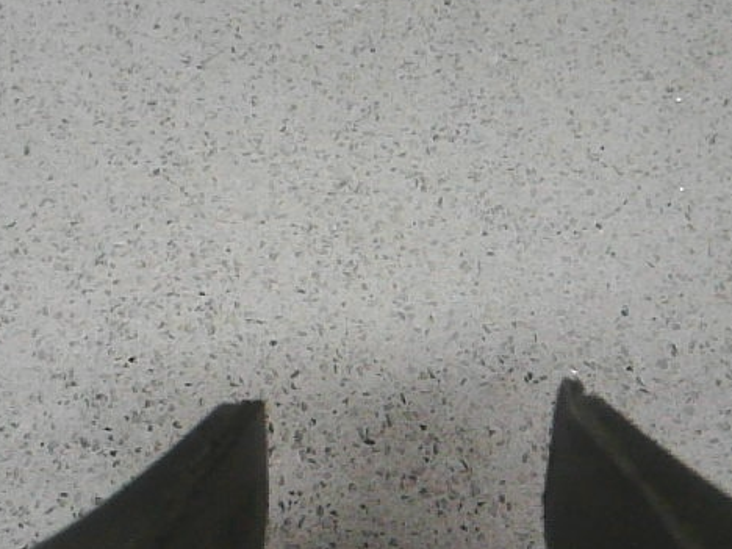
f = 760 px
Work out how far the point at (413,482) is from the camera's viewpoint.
10 inches
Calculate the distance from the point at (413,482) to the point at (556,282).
3 inches
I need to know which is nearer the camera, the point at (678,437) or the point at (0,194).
The point at (678,437)
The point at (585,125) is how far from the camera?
11 inches
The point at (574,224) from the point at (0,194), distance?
8 inches
